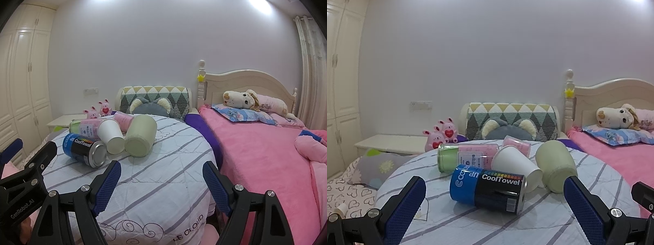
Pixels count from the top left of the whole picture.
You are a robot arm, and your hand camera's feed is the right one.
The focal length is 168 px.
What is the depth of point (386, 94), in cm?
145.0
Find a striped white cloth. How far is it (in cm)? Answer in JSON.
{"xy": [486, 243], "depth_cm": 17.2}
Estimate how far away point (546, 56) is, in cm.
123.2
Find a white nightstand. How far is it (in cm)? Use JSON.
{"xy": [391, 143], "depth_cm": 129.6}
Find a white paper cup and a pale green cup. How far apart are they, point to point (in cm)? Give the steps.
White paper cup: pixel (515, 166), depth ≈ 29.8 cm
Pale green cup: pixel (556, 164), depth ≈ 28.0 cm
Offset in the image plane ≈ 7.1 cm
Depth offset = 29.8 - 28.0 = 1.8 cm
Total distance = sqrt(offset in the image plane^2 + depth offset^2) = sqrt(7.1^2 + 1.8^2) = 7.3 cm
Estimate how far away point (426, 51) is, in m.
1.31
